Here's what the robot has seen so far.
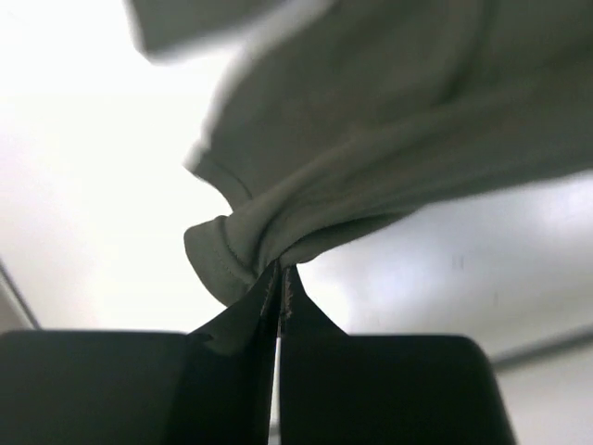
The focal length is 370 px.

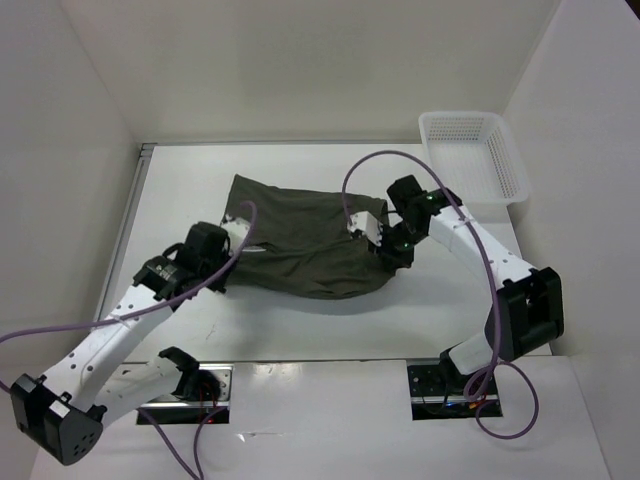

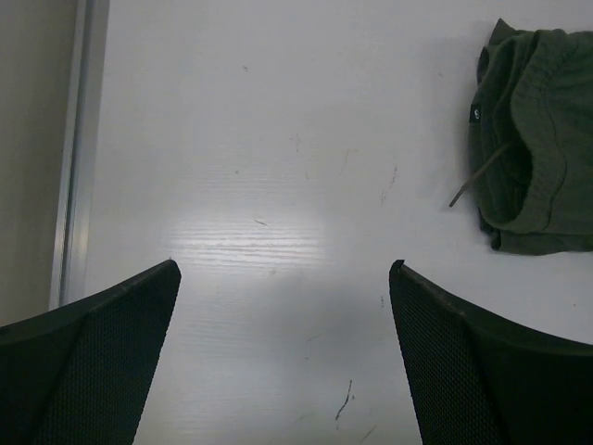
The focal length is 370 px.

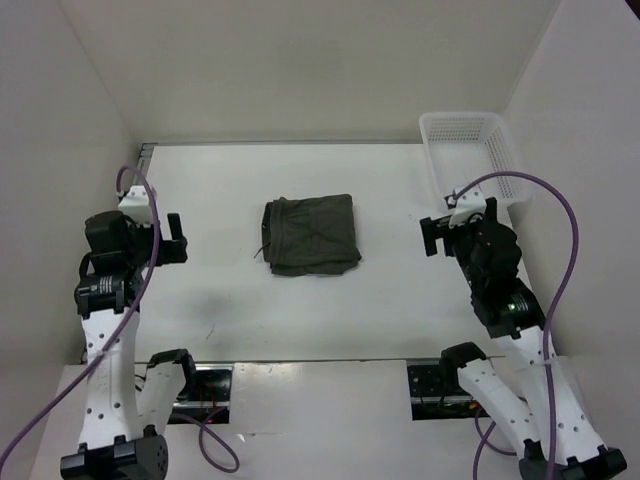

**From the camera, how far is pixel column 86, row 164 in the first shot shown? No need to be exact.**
32cm

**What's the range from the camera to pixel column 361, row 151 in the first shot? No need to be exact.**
22cm

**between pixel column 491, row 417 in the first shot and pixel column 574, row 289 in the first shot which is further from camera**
Pixel column 574, row 289 in the first shot

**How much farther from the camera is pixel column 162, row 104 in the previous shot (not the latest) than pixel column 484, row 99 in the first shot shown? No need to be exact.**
17cm

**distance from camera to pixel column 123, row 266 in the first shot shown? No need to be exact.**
33cm

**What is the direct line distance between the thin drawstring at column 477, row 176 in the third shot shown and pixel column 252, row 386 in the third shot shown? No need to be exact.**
30cm

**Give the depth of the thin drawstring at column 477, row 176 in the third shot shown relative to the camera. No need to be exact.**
36cm

